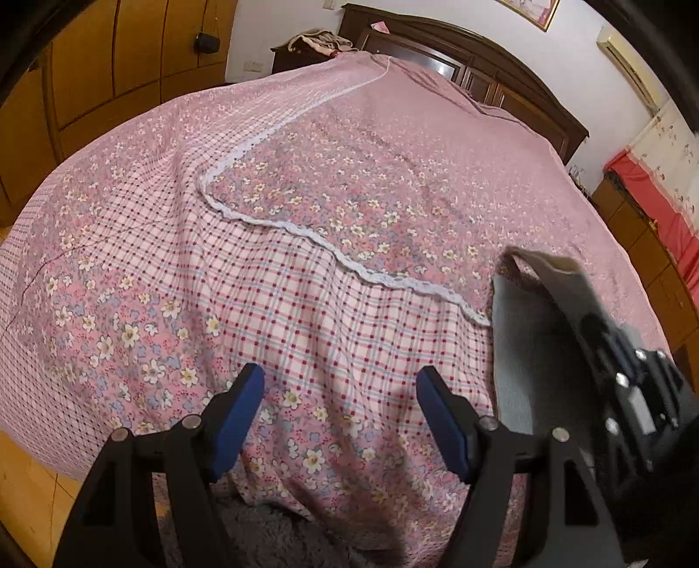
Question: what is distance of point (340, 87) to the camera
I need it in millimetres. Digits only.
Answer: 573

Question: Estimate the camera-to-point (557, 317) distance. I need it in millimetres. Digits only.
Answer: 184

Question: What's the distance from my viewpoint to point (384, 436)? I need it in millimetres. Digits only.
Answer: 118

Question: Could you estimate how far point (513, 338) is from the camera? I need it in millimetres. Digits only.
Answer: 168

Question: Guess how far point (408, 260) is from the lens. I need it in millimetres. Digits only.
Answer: 194

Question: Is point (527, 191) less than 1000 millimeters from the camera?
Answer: Yes.

